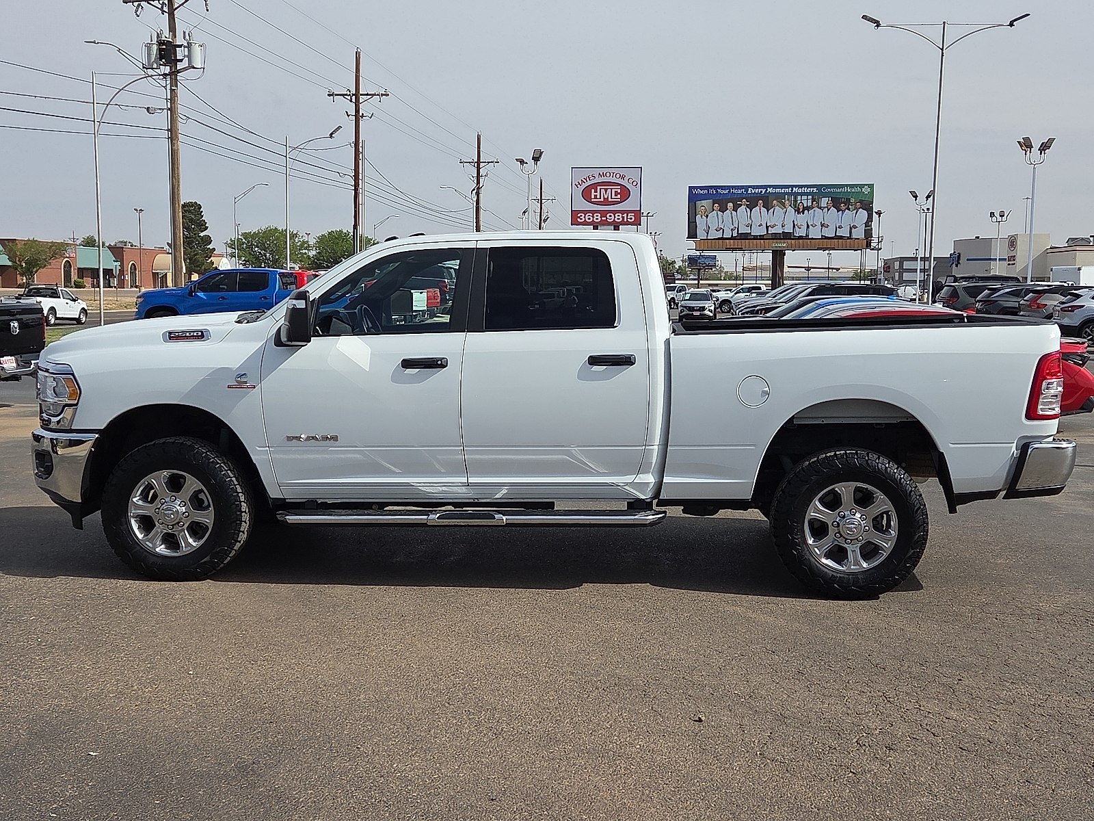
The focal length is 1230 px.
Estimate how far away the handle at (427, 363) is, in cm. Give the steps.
Edge pixels: (400, 363), (447, 362)
Actual span ≈ 25.9 cm
Span in pixels = √((447 − 400)² + (363 − 362)²) = 47 px
Distance from the camera = focal length × actual span / span in pixels = 1230 × 25.9 / 47 = 677.8 cm
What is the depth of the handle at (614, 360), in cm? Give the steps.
Edge pixels: (587, 360), (635, 360)
Actual span ≈ 26.1 cm
Span in pixels = 635 − 587 = 48 px
Distance from the camera = focal length × actual span / span in pixels = 1230 × 26.1 / 48 = 668.8 cm
